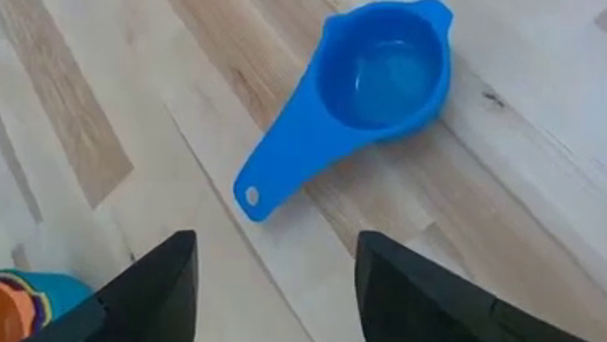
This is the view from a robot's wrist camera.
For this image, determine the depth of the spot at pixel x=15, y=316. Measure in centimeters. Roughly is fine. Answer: Its depth is about 31 centimeters.
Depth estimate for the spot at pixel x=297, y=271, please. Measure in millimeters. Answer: 290 millimeters from the camera.
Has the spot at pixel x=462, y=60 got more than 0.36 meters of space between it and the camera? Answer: no
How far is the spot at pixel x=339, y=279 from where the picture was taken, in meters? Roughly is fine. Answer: It's roughly 0.28 meters from the lens.
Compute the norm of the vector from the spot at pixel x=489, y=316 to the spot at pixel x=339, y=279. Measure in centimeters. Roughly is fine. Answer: They're about 21 centimeters apart.
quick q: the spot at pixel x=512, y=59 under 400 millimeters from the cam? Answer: yes
